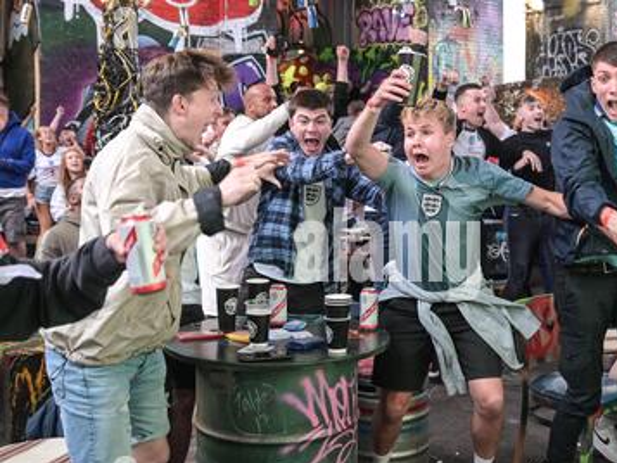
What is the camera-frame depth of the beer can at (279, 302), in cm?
338.7
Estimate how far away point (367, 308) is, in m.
3.346
